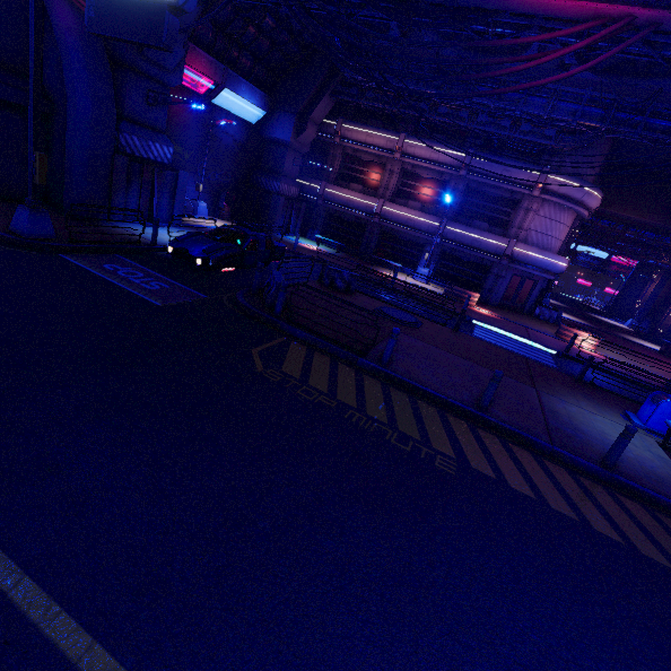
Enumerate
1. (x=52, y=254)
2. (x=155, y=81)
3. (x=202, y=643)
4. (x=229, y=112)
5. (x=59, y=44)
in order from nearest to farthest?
(x=202, y=643) → (x=52, y=254) → (x=59, y=44) → (x=155, y=81) → (x=229, y=112)

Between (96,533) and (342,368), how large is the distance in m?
6.30

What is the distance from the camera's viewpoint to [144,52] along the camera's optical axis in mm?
14684

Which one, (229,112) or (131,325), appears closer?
(131,325)

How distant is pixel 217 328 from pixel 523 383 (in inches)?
387

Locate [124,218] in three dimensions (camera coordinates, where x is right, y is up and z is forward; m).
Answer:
(-9.60, 5.34, 16.42)

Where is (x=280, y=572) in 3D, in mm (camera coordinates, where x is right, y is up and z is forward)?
(-604, -2615, 4012)

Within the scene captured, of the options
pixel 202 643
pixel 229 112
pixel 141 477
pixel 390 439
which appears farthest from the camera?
pixel 229 112

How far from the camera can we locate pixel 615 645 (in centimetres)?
440

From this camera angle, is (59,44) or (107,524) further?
(59,44)

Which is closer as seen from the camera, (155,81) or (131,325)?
(131,325)

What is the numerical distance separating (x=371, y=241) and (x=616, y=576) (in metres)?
26.2

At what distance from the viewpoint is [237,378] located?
7.41m

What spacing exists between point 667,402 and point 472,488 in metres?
8.92

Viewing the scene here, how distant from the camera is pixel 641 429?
1124 centimetres

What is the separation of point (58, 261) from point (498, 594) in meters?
12.7

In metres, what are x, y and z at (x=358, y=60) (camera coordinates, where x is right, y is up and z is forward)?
(0.56, 6.66, 8.70)

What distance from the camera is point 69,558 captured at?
3517mm

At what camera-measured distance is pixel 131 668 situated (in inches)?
115

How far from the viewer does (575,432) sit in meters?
9.56

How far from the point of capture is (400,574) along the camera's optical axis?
442 cm

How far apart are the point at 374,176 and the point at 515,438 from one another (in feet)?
81.4

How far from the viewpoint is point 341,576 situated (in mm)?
4175
